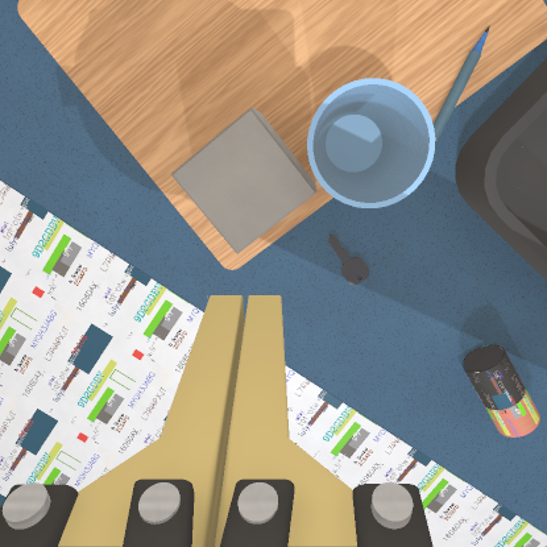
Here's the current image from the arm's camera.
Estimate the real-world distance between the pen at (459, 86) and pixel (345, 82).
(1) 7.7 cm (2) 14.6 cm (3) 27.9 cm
(1) 7.7 cm
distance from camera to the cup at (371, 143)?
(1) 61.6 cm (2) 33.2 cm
(2) 33.2 cm
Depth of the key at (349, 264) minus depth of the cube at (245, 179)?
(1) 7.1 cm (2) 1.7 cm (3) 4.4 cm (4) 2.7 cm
(1) 7.1 cm
